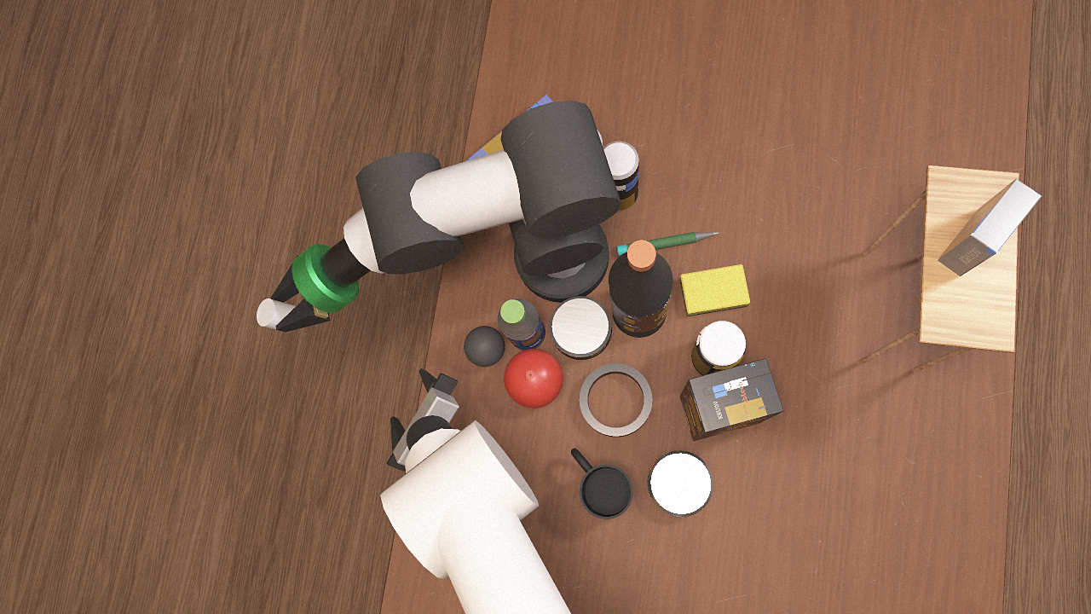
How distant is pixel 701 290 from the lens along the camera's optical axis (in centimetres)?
116.3

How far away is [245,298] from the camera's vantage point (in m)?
1.964

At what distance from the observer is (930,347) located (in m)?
1.141

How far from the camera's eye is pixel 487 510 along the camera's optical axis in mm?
753

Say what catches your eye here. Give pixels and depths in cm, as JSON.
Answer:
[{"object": "marker", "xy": [671, 240], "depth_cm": 119.1}, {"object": "sponge", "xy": [714, 290], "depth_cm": 116.1}]

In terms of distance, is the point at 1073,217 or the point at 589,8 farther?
the point at 1073,217

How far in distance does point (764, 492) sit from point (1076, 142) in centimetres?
127.6

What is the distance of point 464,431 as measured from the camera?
80.1cm

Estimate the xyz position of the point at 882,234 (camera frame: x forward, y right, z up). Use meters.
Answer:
(1.083, 0.429, 0.092)

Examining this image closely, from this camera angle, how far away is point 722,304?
1.156m

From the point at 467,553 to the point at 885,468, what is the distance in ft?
2.112

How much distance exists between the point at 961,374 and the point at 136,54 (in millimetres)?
1998

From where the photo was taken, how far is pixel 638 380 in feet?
3.762

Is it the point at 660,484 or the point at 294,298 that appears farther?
the point at 294,298

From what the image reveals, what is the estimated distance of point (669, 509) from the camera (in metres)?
1.098

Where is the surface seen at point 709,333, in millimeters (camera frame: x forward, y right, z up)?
(1052, 203, -32)

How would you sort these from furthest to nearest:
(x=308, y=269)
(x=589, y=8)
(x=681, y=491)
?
1. (x=589, y=8)
2. (x=681, y=491)
3. (x=308, y=269)

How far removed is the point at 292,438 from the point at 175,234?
1.888 feet
